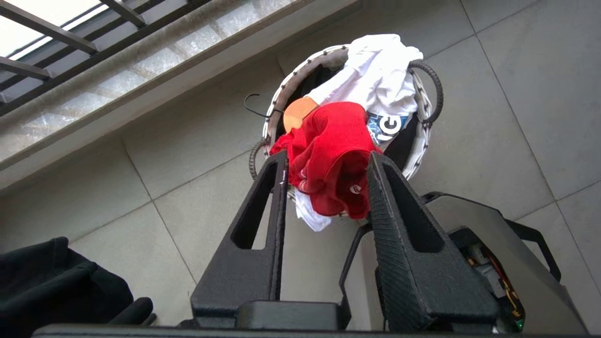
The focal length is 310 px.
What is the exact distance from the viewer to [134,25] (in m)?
0.712

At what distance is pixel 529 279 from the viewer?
77.8 cm

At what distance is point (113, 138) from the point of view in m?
1.067

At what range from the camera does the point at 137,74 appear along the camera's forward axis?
0.783 metres

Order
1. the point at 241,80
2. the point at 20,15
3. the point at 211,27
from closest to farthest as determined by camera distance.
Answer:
the point at 20,15, the point at 211,27, the point at 241,80

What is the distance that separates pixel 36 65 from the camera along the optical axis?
722 mm

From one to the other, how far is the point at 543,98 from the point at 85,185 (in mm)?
1587

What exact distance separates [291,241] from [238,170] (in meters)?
0.307

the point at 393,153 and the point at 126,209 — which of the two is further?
the point at 126,209

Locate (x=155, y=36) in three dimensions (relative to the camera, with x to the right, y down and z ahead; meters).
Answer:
(-0.360, -0.346, 0.764)

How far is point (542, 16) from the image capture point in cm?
95.3

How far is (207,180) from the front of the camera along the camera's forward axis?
3.554 ft

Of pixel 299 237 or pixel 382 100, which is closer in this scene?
pixel 382 100

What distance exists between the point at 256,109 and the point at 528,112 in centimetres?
89.7

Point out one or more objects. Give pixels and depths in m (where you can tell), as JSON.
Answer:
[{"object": "garment", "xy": [330, 157]}, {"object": "basket", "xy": [425, 127], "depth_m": 0.680}]

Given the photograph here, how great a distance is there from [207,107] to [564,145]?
3.914 feet

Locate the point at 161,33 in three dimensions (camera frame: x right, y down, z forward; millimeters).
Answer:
(-345, -352, 764)

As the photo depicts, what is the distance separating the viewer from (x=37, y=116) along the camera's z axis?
0.803m
